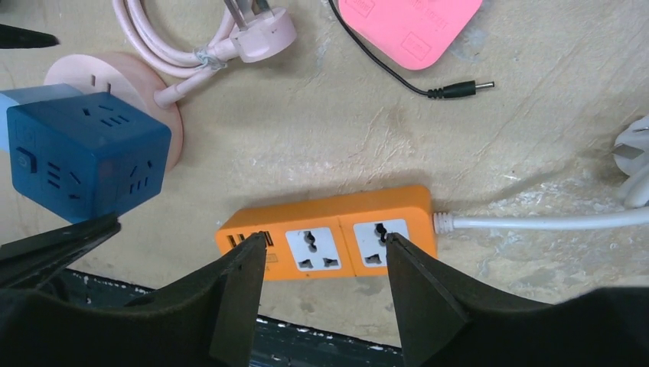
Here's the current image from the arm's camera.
Between the cube @ (84, 157) and the orange power strip @ (329, 228), the one closer to the camera is the cube.
The direct distance between the orange power strip @ (329, 228) and the cube @ (84, 157) works out to 14.5 cm.
The actual distance between the barrel jack @ (463, 90) and point (245, 284) is close to 15.6 cm.
Of point (366, 154) and the barrel jack @ (463, 90), nearest the camera position is the barrel jack @ (463, 90).
